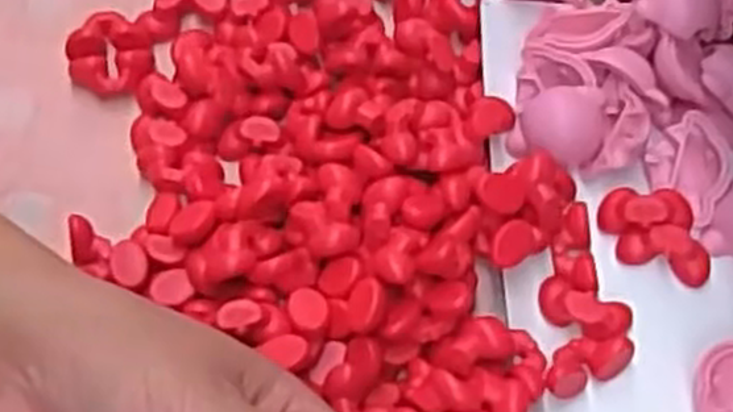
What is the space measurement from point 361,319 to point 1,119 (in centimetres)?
16.2

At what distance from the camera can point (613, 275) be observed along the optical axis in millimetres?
371

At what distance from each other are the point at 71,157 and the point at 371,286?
128 millimetres

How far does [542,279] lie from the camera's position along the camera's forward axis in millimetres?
365

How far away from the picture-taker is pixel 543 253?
1.194ft

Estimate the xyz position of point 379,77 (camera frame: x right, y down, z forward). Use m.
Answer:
(0.005, -0.048, 0.392)

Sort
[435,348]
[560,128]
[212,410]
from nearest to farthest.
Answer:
[212,410] < [435,348] < [560,128]

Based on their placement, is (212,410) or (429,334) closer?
(212,410)

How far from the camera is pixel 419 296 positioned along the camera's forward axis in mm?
351

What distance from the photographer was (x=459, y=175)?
362 mm

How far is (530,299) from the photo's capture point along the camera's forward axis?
364 mm

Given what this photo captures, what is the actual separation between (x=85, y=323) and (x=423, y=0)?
203 millimetres

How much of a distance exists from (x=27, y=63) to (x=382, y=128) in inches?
5.58

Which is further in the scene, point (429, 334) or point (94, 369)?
point (429, 334)

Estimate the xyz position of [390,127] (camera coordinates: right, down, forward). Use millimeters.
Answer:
(9, -28, 373)

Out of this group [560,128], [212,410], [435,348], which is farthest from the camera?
[560,128]

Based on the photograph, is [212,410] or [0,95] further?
[0,95]

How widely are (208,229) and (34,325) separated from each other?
88 mm

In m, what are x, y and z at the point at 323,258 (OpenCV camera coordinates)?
(-0.014, 0.018, 0.354)

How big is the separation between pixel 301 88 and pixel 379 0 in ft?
0.204

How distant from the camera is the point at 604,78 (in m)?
0.376

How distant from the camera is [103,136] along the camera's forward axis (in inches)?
15.37

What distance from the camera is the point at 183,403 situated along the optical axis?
264mm
